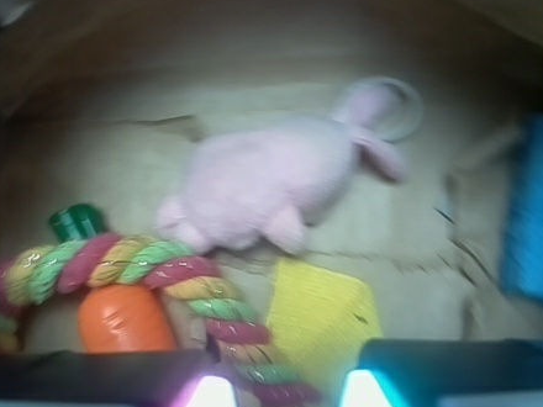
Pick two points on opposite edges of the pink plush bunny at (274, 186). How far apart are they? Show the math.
True size ≈ 9.7 cm
Edge pixels: (158, 231), (387, 144)
Size in pixels = sqrt((387 - 158)^2 + (231 - 144)^2) = 245 px
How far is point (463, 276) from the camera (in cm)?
16.6
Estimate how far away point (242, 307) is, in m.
0.150
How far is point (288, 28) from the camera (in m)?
0.158
